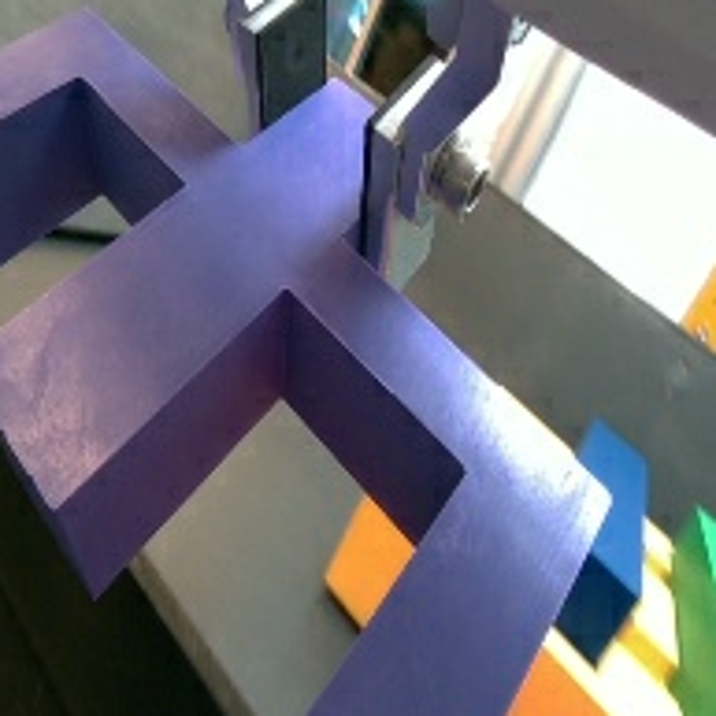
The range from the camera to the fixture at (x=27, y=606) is 6.2 in.
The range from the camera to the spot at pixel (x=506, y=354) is 20.8 in.
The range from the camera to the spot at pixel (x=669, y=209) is 22.2 in.
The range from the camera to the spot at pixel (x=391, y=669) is 3.3 in.
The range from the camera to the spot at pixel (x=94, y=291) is 4.1 in.
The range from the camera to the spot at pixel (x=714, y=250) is 22.1 in.
